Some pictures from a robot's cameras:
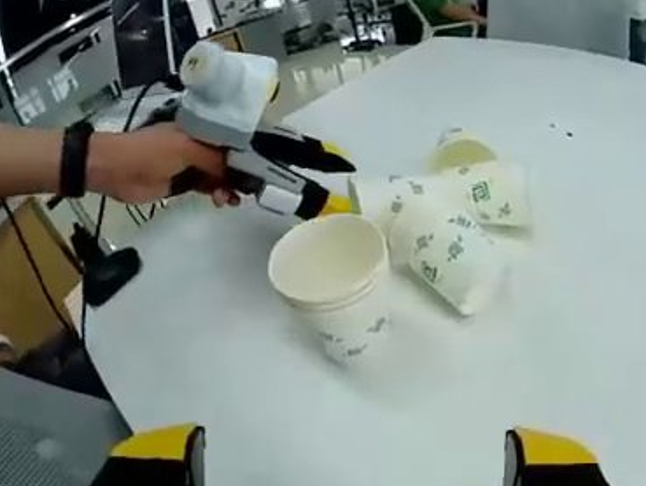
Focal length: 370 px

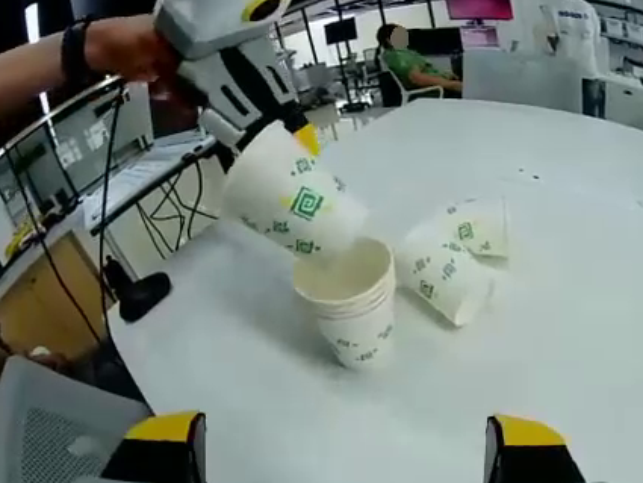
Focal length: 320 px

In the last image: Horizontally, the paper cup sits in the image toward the right.
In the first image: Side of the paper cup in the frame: right.
